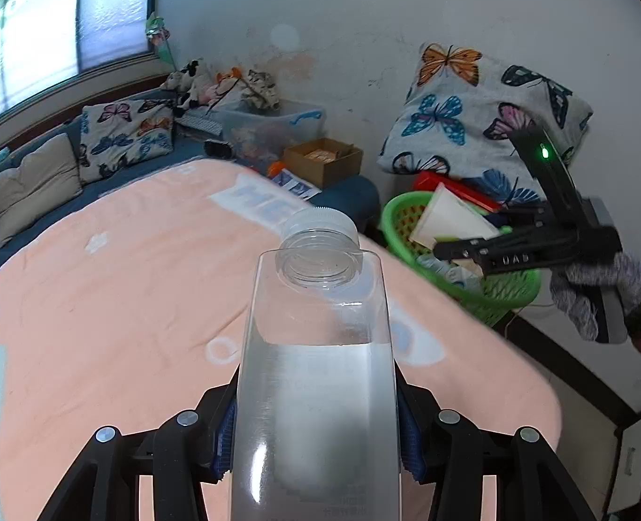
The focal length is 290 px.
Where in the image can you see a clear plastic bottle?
(316, 394)

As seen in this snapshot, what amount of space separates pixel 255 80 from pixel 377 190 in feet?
2.741

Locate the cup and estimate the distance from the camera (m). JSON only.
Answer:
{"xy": [450, 218], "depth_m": 0.251}

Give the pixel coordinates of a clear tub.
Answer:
(270, 121)

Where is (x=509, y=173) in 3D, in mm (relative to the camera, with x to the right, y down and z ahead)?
(479, -234, 601)

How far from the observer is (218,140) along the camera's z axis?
1.311 meters

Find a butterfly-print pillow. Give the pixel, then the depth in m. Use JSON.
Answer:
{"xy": [481, 112], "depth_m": 0.611}

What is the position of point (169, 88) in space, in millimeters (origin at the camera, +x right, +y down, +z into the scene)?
(-962, -1150, 1454)

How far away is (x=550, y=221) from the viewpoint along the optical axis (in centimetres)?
17.3

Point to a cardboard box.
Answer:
(324, 161)

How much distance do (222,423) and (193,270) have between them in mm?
249

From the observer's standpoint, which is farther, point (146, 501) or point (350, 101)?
point (350, 101)

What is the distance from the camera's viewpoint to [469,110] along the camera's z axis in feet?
2.073

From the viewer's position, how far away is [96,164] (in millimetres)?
1164

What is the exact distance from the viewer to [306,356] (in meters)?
0.093

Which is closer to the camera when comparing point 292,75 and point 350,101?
point 350,101

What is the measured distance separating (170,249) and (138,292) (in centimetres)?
7.1

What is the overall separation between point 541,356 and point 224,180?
134.8 centimetres

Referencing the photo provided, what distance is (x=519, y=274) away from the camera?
40.5 centimetres

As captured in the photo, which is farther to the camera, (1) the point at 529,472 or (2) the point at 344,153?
(2) the point at 344,153

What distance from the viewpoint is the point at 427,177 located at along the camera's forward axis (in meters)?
0.707

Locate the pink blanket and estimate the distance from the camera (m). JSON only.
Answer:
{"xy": [105, 309], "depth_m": 0.241}

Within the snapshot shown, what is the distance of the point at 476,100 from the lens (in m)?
0.609
